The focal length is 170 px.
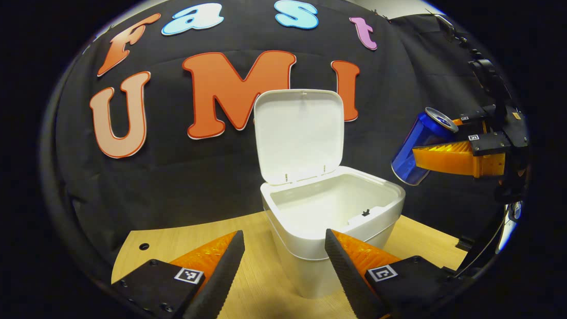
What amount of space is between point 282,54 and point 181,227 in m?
0.824

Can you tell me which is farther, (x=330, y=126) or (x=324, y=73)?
(x=324, y=73)

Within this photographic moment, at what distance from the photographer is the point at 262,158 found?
11.86 inches

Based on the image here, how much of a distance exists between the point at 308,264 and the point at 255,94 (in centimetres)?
50.0

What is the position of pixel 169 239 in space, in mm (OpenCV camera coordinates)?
(-433, 342, 441)

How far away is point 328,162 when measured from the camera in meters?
0.352

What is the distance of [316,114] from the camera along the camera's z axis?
30.6 cm

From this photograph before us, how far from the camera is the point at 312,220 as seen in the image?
38.4 cm

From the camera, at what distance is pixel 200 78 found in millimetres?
386

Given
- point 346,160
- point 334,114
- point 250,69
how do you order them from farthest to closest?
point 346,160 → point 250,69 → point 334,114

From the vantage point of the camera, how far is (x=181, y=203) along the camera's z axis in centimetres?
49.9

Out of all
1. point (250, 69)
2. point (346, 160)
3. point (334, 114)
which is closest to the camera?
point (334, 114)

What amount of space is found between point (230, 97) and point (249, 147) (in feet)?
0.642

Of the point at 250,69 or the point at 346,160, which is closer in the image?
the point at 250,69

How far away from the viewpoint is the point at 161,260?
335 mm

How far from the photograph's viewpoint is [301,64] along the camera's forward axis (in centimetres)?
47.5

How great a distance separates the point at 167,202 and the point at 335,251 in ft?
1.963

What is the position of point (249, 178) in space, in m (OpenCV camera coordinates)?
(-0.122, 0.078, 0.578)

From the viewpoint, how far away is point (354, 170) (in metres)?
0.346

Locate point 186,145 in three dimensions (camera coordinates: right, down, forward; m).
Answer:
(-0.301, -0.051, 0.445)

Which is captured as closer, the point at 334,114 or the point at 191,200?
the point at 334,114

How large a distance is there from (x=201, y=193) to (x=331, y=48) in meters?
0.789

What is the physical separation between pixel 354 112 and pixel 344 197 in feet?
1.451
